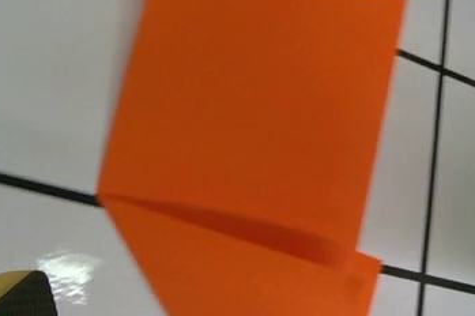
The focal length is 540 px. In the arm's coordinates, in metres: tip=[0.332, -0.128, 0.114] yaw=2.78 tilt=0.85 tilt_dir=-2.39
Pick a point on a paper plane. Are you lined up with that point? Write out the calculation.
Paper plane: at (253, 125)
Spot straight below the gripper: (133, 275)
Error right in the picture ≈ 0.036 m
Error up in the picture ≈ 0.052 m
Picture right, in the arm's axes = (cos(yaw), sin(yaw)) = (cos(2.78), sin(2.78)) = (-0.935, 0.354)
Picture up, in the arm's axes = (-sin(yaw), cos(yaw)) = (-0.354, -0.935)
Move = error right × picture right + error up × picture up = 0.036 × (-0.935, 0.354) + 0.052 × (-0.354, -0.935) = (-0.052, -0.036) m
Target = tip + move = (0.332, -0.128) + (-0.052, -0.036) = (0.280, -0.164) m
Distance to move = √((-0.052)² + (-0.036)²) = 0.063 m
Lined up (within 0.02 m)? 0.063 ≥ 0.02, so no
